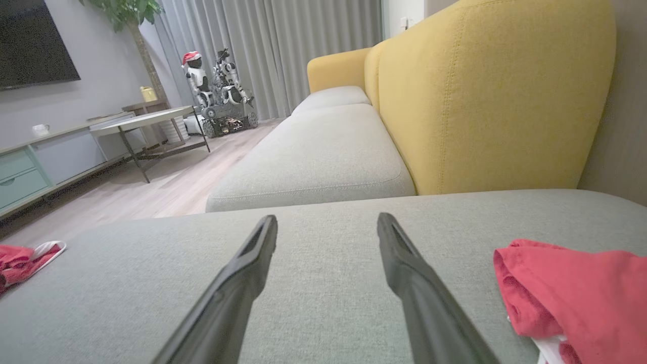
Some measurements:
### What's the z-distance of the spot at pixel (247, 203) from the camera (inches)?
I'd estimate 25.1in.

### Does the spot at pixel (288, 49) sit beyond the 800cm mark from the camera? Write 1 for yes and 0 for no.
0

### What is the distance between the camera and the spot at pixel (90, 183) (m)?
The depth is 2.286m.

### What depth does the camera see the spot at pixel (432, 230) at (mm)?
Estimated at 330mm.

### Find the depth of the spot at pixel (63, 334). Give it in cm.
26.9cm or so.

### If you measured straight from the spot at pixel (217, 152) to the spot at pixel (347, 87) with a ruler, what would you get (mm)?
Just about 1444mm.

